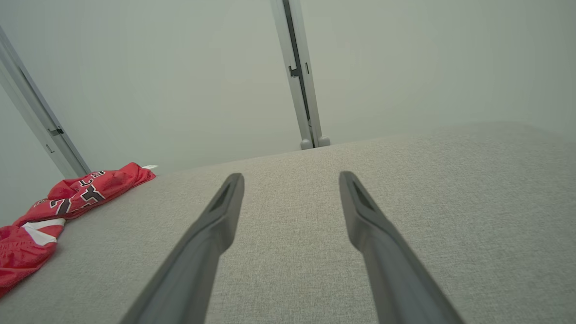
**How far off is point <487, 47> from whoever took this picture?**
Estimated at 700 mm.

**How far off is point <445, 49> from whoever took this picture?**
Estimated at 719 mm.

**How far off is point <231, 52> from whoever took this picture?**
Estimated at 791 mm.

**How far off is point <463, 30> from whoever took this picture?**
Estimated at 688 mm.

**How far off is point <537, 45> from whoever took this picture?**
Estimated at 675 mm.

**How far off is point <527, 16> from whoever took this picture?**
Estimated at 645 mm.

